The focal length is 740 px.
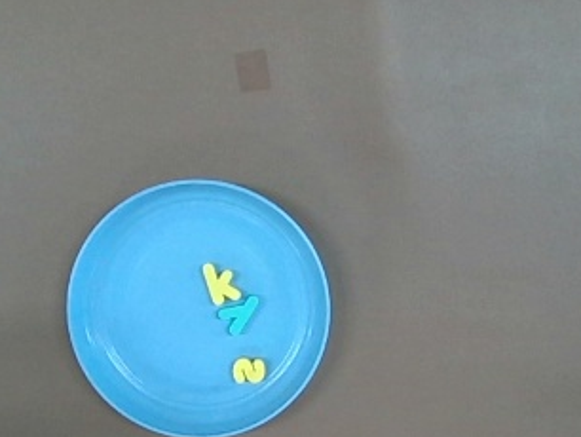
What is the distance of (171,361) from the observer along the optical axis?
570 millimetres

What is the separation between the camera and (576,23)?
57.1 centimetres

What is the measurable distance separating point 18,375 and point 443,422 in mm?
341

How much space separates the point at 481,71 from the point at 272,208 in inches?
7.49

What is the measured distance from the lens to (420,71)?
0.569 metres

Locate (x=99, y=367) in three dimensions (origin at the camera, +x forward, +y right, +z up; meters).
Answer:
(0.557, -0.147, -0.115)

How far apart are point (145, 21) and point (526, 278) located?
35.3cm

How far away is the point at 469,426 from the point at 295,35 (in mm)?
336

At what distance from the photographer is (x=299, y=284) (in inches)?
22.28

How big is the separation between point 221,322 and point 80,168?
0.525ft

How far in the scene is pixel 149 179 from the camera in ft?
1.861

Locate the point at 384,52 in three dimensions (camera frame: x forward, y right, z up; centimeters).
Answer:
(56.8, 7.1, 12.4)

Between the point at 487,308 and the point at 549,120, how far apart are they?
152 millimetres

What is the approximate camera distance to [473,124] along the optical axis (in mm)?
572

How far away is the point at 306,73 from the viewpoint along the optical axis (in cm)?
56.6

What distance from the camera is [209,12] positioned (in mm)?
562

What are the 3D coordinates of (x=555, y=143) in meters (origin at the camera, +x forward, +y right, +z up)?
(0.575, 0.203, 0.057)

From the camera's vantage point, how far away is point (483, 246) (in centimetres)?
57.7
